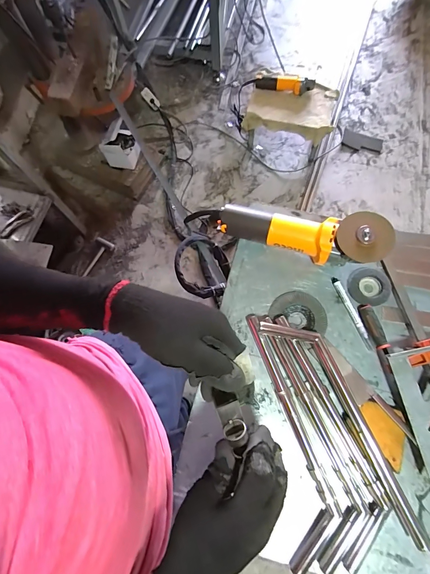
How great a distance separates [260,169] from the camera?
5.474 ft

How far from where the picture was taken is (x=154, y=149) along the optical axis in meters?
1.730

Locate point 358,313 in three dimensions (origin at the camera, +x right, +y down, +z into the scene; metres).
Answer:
(0.244, 0.045, 0.520)

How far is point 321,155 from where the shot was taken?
1.640 m

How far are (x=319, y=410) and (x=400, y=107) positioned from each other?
2.032 metres

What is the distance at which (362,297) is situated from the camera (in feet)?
1.733

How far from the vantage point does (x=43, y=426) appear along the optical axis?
243mm

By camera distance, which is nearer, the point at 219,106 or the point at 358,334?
the point at 358,334

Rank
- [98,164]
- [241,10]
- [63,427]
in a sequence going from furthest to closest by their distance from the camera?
[241,10]
[98,164]
[63,427]

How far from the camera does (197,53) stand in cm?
178.9

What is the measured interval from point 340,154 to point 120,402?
176.1 cm

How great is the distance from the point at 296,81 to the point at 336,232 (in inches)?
51.39

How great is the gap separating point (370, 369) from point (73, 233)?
1.554 m

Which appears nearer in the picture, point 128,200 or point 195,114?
point 128,200

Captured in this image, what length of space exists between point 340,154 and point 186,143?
852mm

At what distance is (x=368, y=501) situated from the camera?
1.427ft

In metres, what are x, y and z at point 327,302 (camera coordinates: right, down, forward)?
(0.196, 0.026, 0.531)

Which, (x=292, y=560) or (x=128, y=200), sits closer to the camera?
(x=292, y=560)

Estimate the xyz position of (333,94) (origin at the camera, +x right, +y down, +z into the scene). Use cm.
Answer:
(58.6, -95.1, 150.9)

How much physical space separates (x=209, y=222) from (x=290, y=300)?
1.116 m

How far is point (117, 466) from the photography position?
287 millimetres

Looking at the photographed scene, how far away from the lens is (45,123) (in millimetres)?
1744

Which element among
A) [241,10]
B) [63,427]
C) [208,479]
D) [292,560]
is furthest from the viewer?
[241,10]
